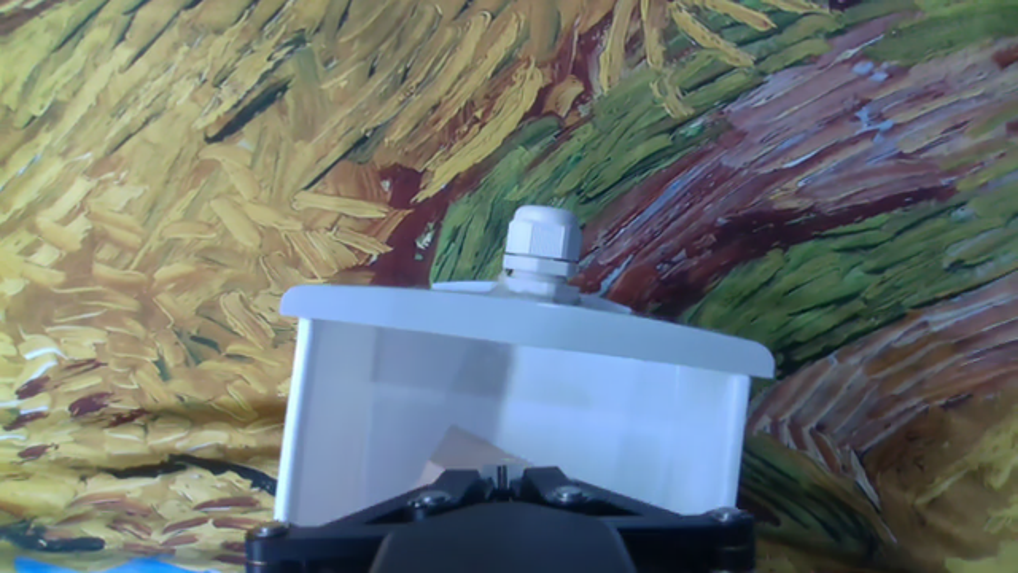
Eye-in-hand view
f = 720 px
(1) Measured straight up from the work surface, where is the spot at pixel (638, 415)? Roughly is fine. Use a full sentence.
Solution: Relative to the work surface, the height of the spot at pixel (638, 415) is 113 mm.
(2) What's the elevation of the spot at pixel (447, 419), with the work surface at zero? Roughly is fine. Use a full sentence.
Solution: Relative to the work surface, the height of the spot at pixel (447, 419) is 102 mm.
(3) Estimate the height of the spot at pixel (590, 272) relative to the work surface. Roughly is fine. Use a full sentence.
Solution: The spot at pixel (590, 272) is 0 mm above the work surface.
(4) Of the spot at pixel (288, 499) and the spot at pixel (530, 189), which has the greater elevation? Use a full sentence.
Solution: Of the spot at pixel (288, 499) and the spot at pixel (530, 189), the spot at pixel (288, 499) is higher.
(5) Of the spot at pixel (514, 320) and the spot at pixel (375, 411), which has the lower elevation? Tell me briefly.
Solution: The one that's lower is the spot at pixel (375, 411).
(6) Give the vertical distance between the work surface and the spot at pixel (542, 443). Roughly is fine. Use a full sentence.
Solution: Measured up from the work surface, the spot at pixel (542, 443) is at 105 mm.
